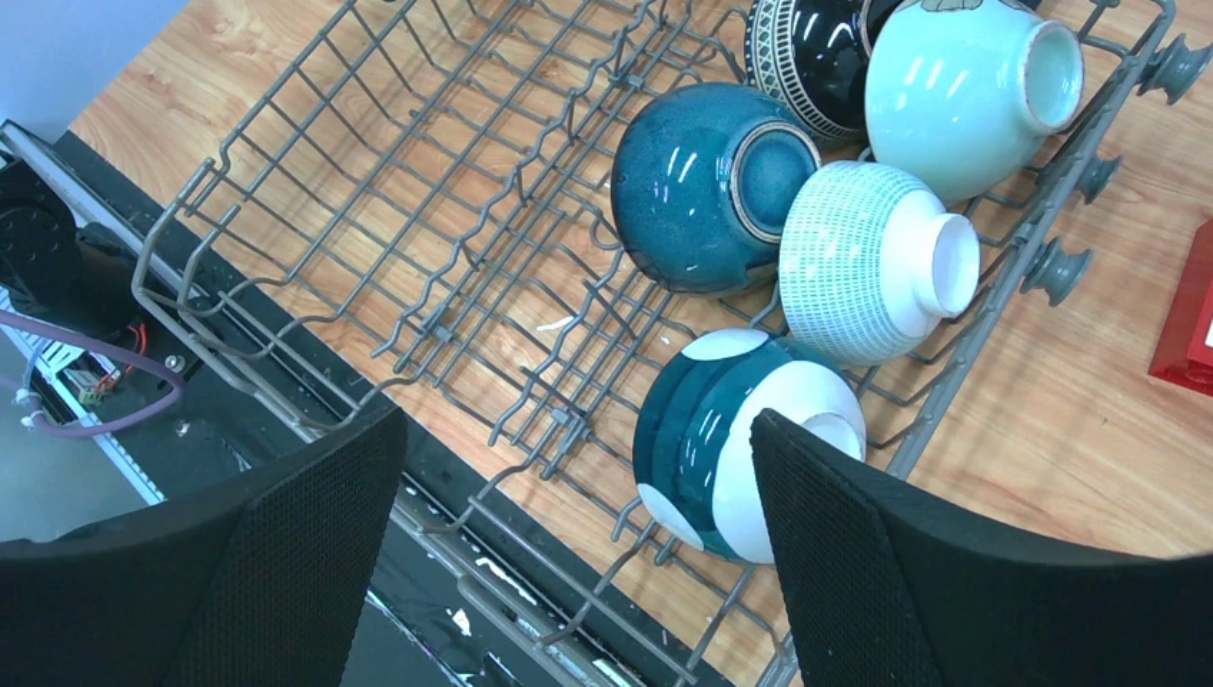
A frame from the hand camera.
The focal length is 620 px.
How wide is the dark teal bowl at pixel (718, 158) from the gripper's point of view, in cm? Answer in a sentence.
Width-wise, the dark teal bowl at pixel (718, 158) comes in at 9.4 centimetres.
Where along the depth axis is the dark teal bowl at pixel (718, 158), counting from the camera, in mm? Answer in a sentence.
Seen from the camera, the dark teal bowl at pixel (718, 158) lies at a depth of 297 millimetres.
